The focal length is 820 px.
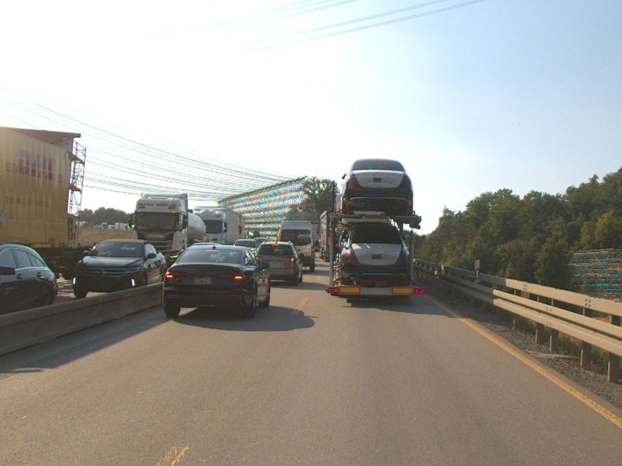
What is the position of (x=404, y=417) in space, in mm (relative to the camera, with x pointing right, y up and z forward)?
(837, -1565, 7202)

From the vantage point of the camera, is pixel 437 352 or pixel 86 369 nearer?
pixel 86 369

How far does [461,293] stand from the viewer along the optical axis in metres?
23.9

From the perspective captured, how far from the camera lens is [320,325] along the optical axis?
15.7 metres

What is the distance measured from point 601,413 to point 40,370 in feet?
21.3

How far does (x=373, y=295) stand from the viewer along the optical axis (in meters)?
20.6

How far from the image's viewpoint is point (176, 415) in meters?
7.39

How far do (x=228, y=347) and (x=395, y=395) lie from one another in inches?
178

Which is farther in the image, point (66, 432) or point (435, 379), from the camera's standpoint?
point (435, 379)

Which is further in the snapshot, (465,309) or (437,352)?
(465,309)

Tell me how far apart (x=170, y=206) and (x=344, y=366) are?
33729 millimetres

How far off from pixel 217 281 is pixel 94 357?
518 cm

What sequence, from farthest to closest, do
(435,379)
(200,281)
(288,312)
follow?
(288,312) → (200,281) → (435,379)

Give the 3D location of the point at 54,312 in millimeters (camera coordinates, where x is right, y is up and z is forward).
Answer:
(-3946, -1169, 13006)

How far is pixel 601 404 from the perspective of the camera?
7.86 meters

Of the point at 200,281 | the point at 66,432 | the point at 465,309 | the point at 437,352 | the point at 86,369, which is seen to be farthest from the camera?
the point at 465,309

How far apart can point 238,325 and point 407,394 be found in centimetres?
752

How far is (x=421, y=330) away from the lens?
48.6 feet

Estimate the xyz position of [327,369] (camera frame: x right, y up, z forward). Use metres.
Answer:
(0.21, -1.62, 10.15)

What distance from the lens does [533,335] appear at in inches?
591

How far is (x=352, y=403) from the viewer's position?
8.04 metres

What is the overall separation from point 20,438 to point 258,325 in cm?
906

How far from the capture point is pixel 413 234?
2434 cm
